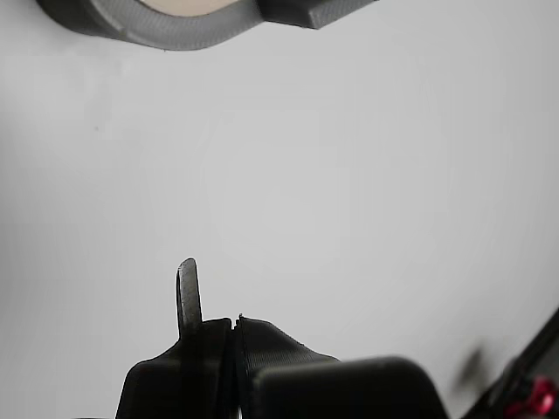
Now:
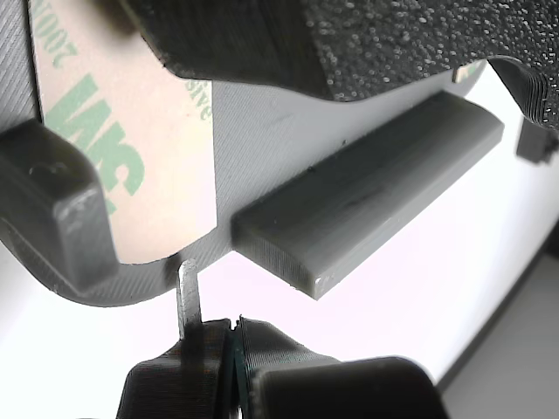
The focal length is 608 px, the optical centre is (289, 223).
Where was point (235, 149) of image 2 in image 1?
out of view
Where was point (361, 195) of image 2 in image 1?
out of view
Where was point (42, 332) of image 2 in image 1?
[140, 128]
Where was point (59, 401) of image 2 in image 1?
[160, 201]
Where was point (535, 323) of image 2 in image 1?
out of view
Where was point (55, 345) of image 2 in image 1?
[153, 143]
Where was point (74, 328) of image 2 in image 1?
[169, 129]
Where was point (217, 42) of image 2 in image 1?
out of view
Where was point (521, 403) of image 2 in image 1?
out of view
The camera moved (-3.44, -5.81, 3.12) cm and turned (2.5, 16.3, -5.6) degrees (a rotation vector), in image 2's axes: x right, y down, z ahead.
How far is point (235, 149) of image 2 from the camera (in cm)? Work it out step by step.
Same point in image 1: out of view, so can't triangulate
Depth ≈ 11.0 cm
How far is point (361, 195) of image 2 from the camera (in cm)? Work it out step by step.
Same point in image 1: out of view, so can't triangulate
Depth ≈ 12.6 cm
